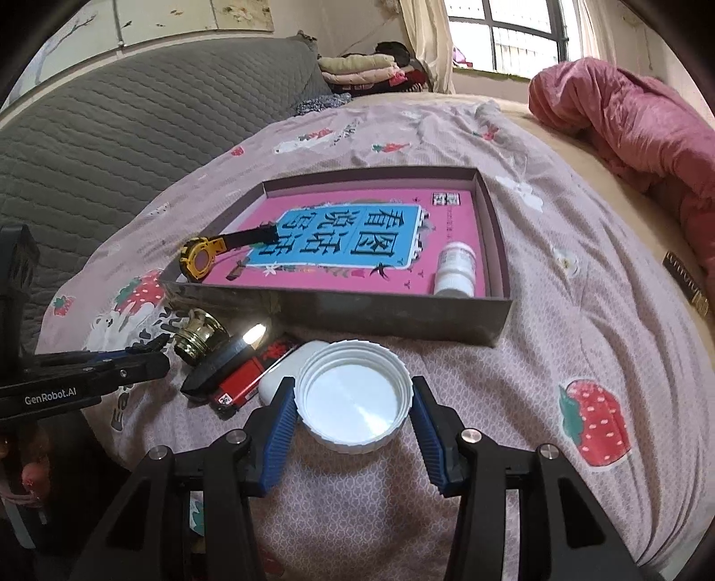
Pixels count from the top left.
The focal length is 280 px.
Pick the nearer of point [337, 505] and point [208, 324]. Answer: Point [337, 505]
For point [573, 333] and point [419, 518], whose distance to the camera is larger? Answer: Point [573, 333]
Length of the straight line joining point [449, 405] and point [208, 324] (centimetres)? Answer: 17.3 cm
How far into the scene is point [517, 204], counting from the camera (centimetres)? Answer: 24.4 cm
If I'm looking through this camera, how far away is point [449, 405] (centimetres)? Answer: 14.0 cm
